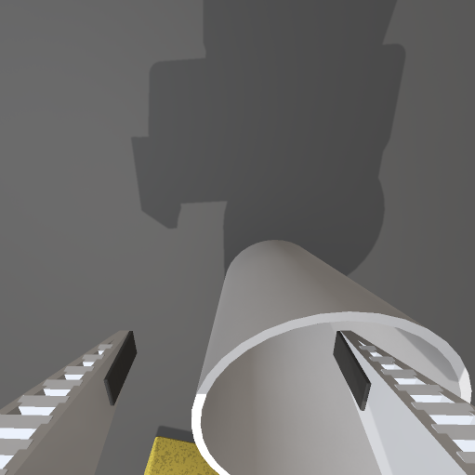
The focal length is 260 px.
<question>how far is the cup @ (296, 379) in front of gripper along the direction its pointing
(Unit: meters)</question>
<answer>approximately 0.027 m</answer>
